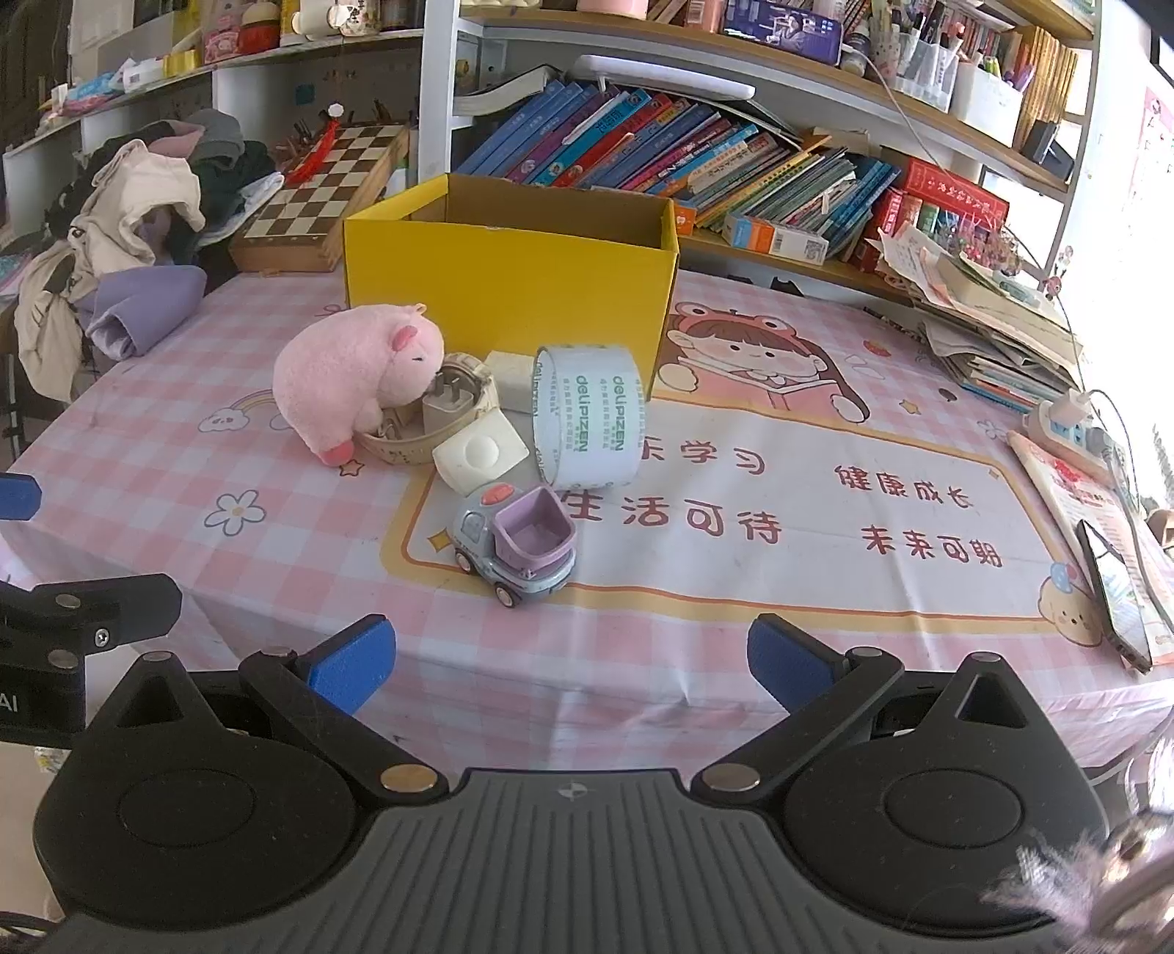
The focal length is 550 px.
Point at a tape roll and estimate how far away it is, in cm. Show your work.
Position in the image: (588, 395)
Opposite edges: (586, 345), (591, 487)
Span in the image = sqrt((591 - 586)^2 + (487 - 345)^2) = 142 px
Physical span: about 7.5 cm
Depth = focal length * physical span / span in the image = 550 * 7.5 / 142 = 29.0 cm
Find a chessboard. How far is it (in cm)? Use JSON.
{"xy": [295, 233], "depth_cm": 53.0}
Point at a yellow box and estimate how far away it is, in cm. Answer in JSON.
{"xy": [519, 269], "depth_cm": 34.6}
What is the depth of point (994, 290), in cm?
47.8
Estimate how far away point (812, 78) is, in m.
0.543
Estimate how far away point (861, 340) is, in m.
0.581
